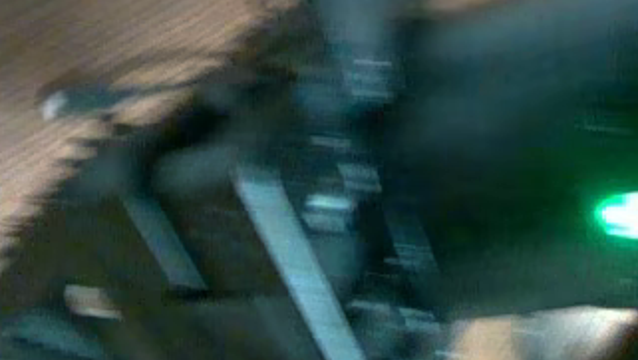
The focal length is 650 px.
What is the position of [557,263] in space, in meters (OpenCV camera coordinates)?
(0.036, 0.013, 0.095)

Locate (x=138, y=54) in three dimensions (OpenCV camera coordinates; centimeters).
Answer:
(-7.7, -5.3, 28.7)

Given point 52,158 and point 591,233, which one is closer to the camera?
point 591,233

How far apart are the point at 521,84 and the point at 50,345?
9.9 centimetres

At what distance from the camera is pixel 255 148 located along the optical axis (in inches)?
3.31

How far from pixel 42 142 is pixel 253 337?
0.199 m

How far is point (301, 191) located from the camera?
86 millimetres

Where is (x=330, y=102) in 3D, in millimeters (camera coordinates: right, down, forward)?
(2, -12, 101)

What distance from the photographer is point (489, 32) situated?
0.102 metres

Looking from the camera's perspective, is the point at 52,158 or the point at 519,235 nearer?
the point at 519,235

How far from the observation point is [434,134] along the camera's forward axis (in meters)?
0.100

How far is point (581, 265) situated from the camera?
9.4 centimetres

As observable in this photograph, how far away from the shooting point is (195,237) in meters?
0.090

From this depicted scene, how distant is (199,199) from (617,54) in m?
0.060

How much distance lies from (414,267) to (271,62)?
0.040 meters

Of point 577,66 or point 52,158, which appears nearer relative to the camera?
point 577,66

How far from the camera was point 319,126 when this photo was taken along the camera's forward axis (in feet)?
0.317

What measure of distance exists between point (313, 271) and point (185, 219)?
0.063 feet

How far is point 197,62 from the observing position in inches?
11.84

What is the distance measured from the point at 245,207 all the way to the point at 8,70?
0.212 m

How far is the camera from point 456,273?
102mm
